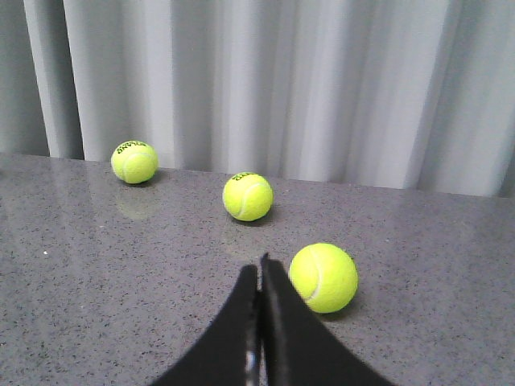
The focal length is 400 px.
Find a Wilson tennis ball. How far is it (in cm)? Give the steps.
Position in the image: (323, 273)
Opposite edges: (306, 247), (344, 305)
Size in the image = √((344 - 306)² + (305 - 247)²) = 69 px
Physical size ≈ 6.5 cm
Distance = focal length · physical size / size in the image = 400 · 6.5 / 69 = 37.7 cm
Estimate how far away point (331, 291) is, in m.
0.367
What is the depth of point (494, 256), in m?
0.509
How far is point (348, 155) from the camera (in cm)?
70.0
